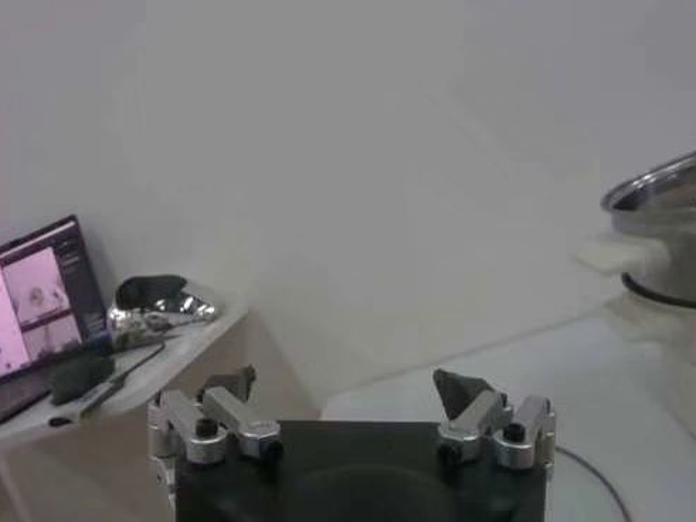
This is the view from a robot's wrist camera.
Estimate the distance from the camera to point <622, 372>. [cm] Roughly is fine. Don't use digits. Answer: fifty-six centimetres
Give me the depth of point <511, 223>. [cm] Roughly is fine. Don't use digits. Answer: seventy-two centimetres
Could you work out the distance between point <641, 207> and point <622, 372> (cm)? Roughly is fine. Don't use digits. Answer: twenty-one centimetres
please estimate depth for point <207, 352>
[cm] Roughly is fine. Don't use digits. Answer: eighty-four centimetres
Of point <641, 207> and point <177, 192>, which lies nearer to the camera? Answer: point <641, 207>
How far apart are point <207, 352> and point <557, 230> in real space, point to point (cm)? Roughly is fine. Don't use digits. Answer: sixty-two centimetres
